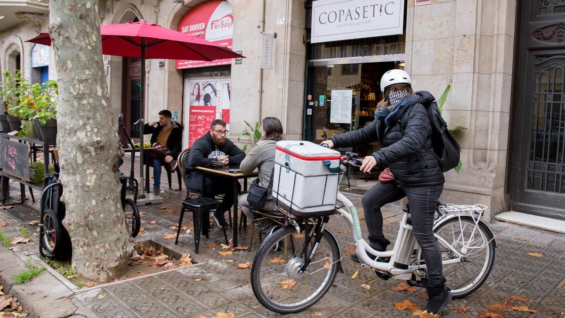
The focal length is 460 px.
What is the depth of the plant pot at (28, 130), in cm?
640.2
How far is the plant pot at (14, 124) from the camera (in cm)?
707.0
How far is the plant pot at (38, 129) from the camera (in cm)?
600.8
